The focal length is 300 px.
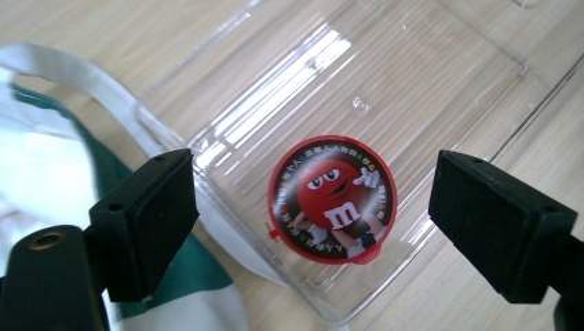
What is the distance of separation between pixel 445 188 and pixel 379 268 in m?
0.135

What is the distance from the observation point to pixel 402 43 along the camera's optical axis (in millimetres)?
256

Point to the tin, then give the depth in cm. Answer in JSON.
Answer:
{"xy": [332, 199], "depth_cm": 14.2}

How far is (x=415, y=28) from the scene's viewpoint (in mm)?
259

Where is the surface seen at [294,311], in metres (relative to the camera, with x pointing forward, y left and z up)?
(0.210, -0.001, -0.102)

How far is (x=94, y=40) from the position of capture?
262mm

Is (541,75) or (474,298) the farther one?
(541,75)

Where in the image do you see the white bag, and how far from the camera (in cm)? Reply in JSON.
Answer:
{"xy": [42, 171], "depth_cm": 18.6}

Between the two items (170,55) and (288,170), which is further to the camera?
(170,55)

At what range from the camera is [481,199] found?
0.269 feet

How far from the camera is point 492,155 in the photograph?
23.3cm

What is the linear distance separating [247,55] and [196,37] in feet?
0.161

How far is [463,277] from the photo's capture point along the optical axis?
0.212 meters

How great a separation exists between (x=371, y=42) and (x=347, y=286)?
0.199 m

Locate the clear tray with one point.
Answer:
[446, 76]

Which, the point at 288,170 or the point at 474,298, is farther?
the point at 474,298

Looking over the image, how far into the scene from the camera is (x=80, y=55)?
25.8cm

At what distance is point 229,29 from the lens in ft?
0.859

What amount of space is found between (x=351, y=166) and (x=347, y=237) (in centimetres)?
3.4

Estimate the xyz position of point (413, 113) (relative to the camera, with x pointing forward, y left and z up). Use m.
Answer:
(0.241, -0.098, 0.042)
